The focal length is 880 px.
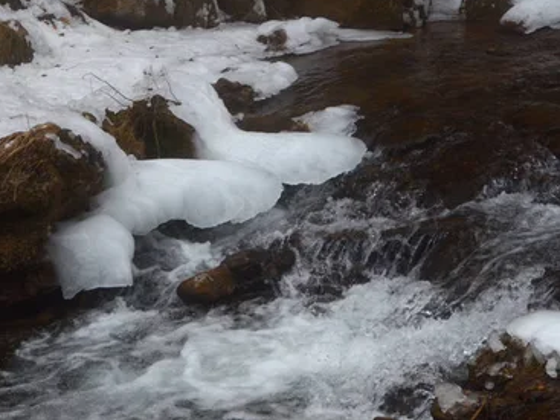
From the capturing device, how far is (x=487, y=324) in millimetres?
5116

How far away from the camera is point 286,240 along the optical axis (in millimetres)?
6379

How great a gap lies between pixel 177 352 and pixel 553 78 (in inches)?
183

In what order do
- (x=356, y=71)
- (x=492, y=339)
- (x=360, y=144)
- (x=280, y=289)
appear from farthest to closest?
(x=356, y=71)
(x=360, y=144)
(x=280, y=289)
(x=492, y=339)

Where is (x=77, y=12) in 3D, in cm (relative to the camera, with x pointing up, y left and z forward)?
(229, 236, 1023)

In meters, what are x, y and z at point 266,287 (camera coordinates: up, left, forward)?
(-0.54, 0.09, 6.06)

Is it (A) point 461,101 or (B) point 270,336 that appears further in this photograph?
(A) point 461,101

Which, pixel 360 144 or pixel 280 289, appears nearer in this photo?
pixel 280 289

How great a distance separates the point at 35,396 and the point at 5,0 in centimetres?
615

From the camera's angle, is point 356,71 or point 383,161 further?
point 356,71

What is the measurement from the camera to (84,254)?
5.89m

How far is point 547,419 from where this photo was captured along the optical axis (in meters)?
3.96

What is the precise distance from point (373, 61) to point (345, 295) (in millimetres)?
4168

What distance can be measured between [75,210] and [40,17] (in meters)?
4.46

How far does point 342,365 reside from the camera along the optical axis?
199 inches

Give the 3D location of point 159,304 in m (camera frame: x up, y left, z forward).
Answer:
(-0.64, 0.82, 5.97)

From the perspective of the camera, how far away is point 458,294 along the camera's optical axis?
5.48 metres

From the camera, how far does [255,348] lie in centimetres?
534

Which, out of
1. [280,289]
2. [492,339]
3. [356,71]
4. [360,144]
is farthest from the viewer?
[356,71]

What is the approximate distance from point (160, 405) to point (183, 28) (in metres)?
6.85

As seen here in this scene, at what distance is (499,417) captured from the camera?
4.11m

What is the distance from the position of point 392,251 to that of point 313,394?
1.57 meters

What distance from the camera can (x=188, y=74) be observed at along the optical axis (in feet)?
27.6
